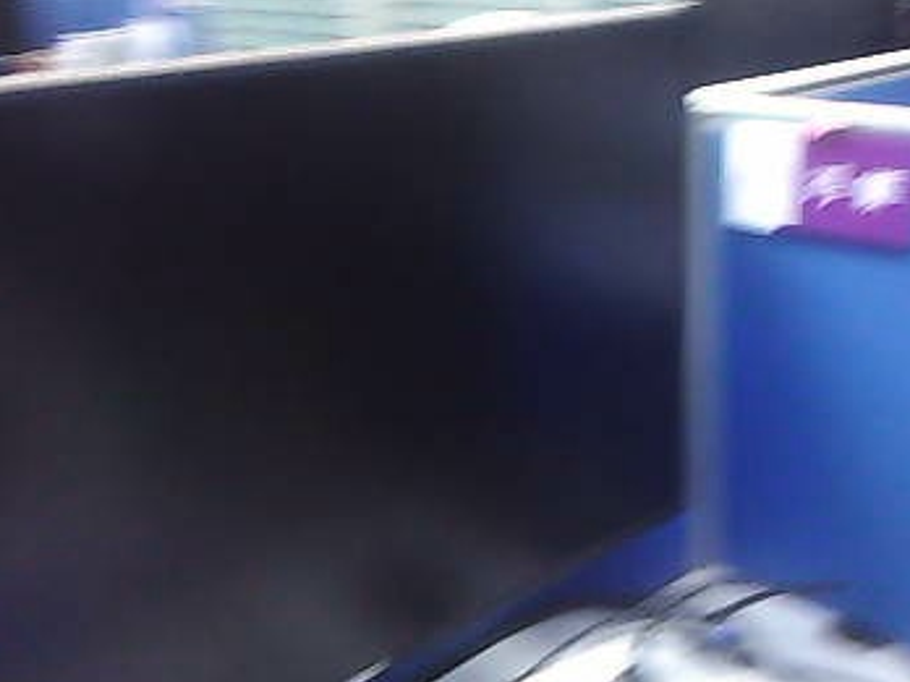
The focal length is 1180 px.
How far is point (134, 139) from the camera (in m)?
0.507
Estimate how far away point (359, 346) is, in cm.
61.8
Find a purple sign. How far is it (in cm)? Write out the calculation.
Location: (861, 173)
Endpoints: (855, 241), (869, 130)
Span in the image = sqrt((869 - 855)^2 + (241 - 130)^2) = 112 px
Physical span ≈ 8.3 cm
Distance from the camera = focal length * physical span / span in the image = 1180 * 8.3 / 112 = 87.4 cm
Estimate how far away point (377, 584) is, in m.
0.674
